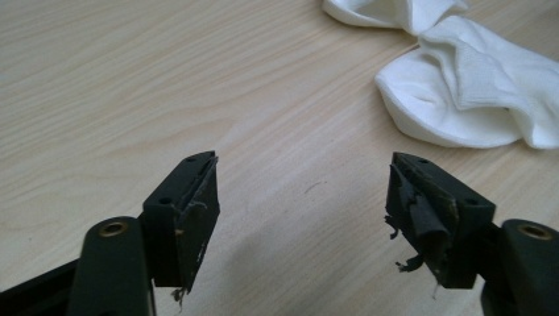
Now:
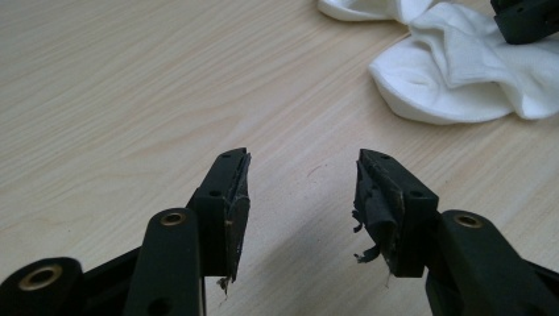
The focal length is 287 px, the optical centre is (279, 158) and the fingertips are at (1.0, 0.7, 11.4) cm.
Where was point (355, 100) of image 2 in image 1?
[358, 112]
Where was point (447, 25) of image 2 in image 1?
[460, 41]
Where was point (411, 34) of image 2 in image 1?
[420, 47]
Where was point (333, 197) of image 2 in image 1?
[333, 218]
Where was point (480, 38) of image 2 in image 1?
[493, 58]
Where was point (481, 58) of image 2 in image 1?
[494, 80]
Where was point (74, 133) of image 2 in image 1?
[44, 123]
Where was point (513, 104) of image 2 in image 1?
[522, 132]
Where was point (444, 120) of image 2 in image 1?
[451, 142]
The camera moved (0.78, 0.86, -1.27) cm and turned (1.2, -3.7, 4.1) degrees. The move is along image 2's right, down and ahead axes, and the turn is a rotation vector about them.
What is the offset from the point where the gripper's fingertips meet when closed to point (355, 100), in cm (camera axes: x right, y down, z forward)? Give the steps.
Match in image 1: (358, 112)
Lens distortion: small
Corrected for the turn = (358, 112) rotated by (-1.2, 3.7, -4.1) degrees = (375, 111)
Disparity in x = 375 - 355 = 20 px
Pixels from centre = 375 - 279 = 96 px
Depth = (focal length * move right - pixels from centre * move ahead) / disparity = (287 * 0.78 - 96 * (-1.27)) / 20 = (223.86 - (-121.92)) / 20 = 345.78 / 20 = 17.3 cm
Right of the camera = (x - centre x) * depth / focal length = (355 - 279) * 17.3 / 287 = 4.6 cm
Down from the camera = (y - centre y) * depth / focal length = (100 - 158) * 17.3 / 287 = -3.5 cm
From the fingertips = (right, down, depth) - fingertips = (4.6, -3.5, 17.3) - (1.0, 0.7, 11.4) = (3.6, -4.2, 5.9) cm
Between the fingers? no
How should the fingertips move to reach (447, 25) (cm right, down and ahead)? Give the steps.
Match in image 1: (460, 41)
Lens distortion: small
Corrected for the turn = (460, 41) rotated by (-1.2, 3.7, -4.1) degrees = (476, 29)
Disparity in x = 476 - 447 = 29 px
Pixels from centre = 476 - 279 = 197 px
Depth = (focal length * move right - pixels from centre * move ahead) / disparity = (287 * 0.78 - 197 * (-1.27)) / 29 = (223.86 - (-250.19)) / 29 = 474.05 / 29 = 16.3 cm
Right of the camera = (x - centre x) * depth / focal length = (447 - 279) * 16.3 / 287 = 9.5 cm
Down from the camera = (y - centre y) * depth / focal length = (25 - 158) * 16.3 / 287 = -7.6 cm
From the fingertips = (right, down, depth) - fingertips = (9.5, -7.6, 16.3) - (1.0, 0.7, 11.4) = (8.5, -8.3, 4.9) cm
Between the fingers? no
